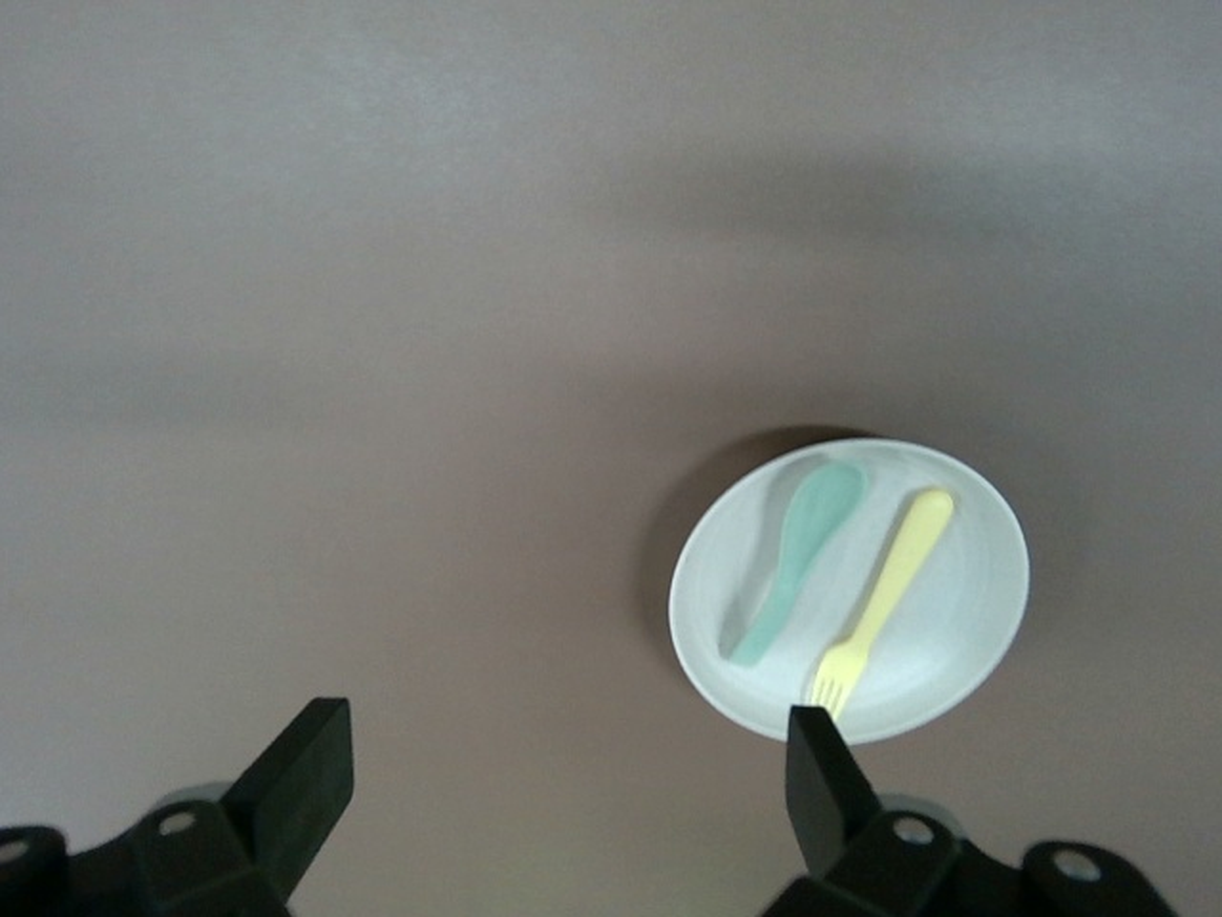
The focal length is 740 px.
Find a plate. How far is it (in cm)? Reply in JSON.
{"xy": [951, 629], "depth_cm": 44.0}
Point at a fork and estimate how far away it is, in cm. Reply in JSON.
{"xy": [927, 516], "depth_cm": 40.7}
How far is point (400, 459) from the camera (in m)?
0.407
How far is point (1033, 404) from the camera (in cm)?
39.2
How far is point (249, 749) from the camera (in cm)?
48.8
